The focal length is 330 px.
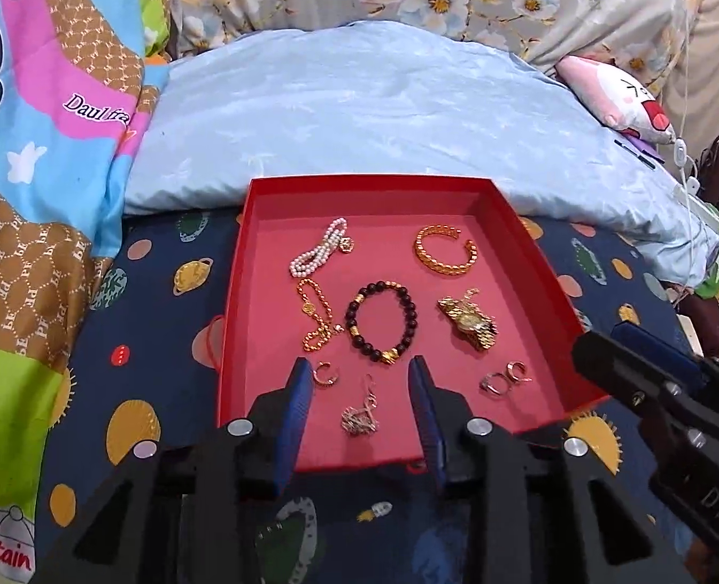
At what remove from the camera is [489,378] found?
223 millimetres

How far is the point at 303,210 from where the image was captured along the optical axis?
30.3cm

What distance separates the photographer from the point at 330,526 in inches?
6.15

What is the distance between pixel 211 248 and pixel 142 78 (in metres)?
0.391

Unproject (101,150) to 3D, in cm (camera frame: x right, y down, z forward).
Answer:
(-29.0, -15.5, 25.9)

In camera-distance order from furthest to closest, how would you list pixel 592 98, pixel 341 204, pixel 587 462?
1. pixel 592 98
2. pixel 341 204
3. pixel 587 462

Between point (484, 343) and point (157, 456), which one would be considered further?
point (484, 343)

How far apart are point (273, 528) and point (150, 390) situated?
0.129m

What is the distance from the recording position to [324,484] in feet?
0.564

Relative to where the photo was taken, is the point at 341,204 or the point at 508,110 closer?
the point at 341,204

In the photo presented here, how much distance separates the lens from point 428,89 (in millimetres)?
516

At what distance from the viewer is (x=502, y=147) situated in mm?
394

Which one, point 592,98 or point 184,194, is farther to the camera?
point 592,98

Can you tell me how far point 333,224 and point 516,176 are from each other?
23.6 cm

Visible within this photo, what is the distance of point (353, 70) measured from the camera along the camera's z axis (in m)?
0.559

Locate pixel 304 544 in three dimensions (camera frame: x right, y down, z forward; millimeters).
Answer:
(-32, 147, 147)

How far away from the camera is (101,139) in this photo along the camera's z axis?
10.48 inches

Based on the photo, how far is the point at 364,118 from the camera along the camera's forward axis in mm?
394

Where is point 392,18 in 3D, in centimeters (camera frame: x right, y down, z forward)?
(10.2, -82.8, 74.2)

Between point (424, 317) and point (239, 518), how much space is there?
0.716 ft

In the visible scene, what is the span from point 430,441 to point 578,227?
403 mm

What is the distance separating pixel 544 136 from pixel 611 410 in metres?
0.464

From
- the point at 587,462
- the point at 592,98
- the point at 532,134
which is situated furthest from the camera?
the point at 592,98
